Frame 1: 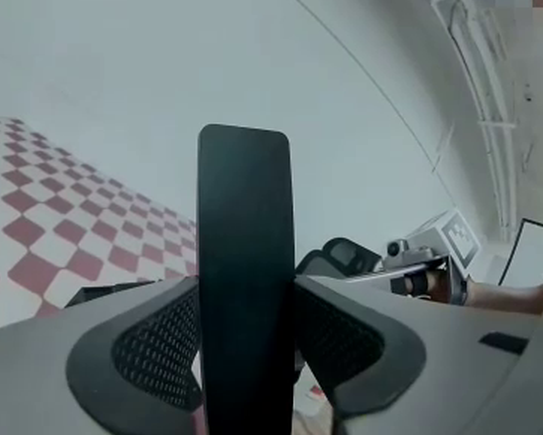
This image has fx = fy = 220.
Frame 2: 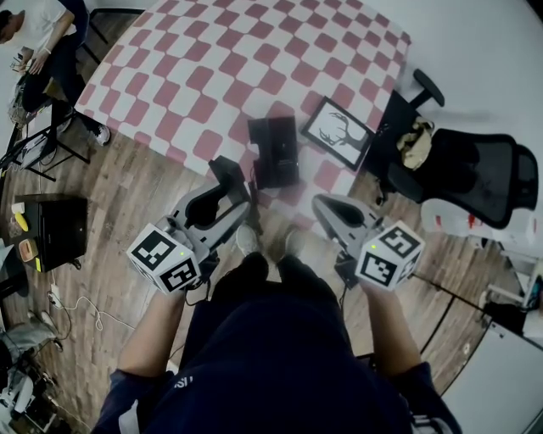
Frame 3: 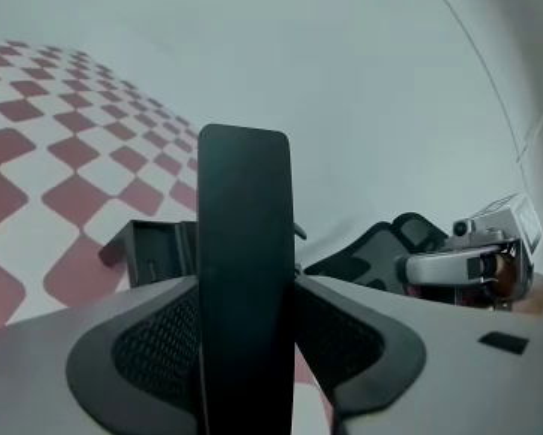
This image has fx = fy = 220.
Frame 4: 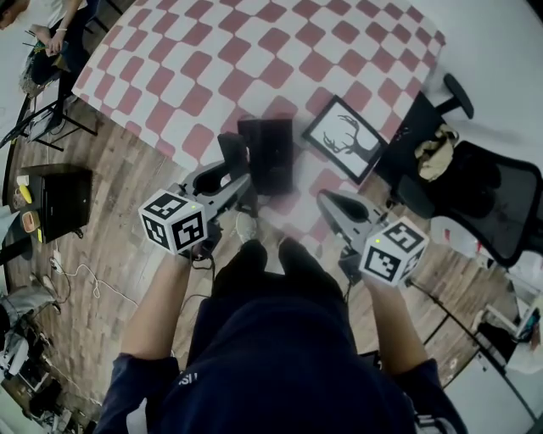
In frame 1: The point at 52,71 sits 573 millimeters from the camera.
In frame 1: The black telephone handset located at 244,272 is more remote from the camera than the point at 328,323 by 24 millimeters.
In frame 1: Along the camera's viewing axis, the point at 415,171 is 1742 millimeters out.
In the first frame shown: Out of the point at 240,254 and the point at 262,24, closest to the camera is the point at 240,254.
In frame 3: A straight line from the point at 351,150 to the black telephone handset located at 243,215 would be 1064 millimeters long.
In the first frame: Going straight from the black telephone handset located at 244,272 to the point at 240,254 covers 9 millimeters.
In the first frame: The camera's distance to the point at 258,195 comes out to 105 millimeters.
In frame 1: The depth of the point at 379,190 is 1593 millimeters.
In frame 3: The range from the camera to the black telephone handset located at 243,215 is 105 millimeters.
